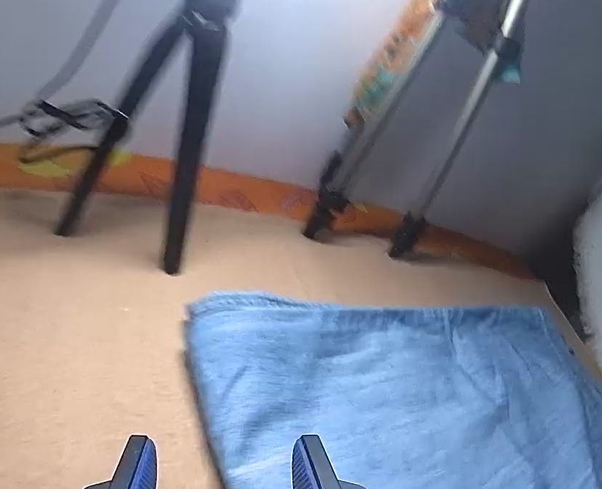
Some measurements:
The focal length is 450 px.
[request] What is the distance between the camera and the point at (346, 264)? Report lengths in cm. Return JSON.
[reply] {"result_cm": 47.4}
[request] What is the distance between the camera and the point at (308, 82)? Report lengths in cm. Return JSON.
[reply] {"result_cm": 41.9}
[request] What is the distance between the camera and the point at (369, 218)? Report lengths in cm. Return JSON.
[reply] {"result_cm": 56.0}
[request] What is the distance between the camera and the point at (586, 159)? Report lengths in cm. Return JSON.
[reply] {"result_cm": 65.8}
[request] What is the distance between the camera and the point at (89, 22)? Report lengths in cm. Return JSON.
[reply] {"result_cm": 32.9}
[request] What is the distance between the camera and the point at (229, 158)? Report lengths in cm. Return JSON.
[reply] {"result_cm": 44.2}
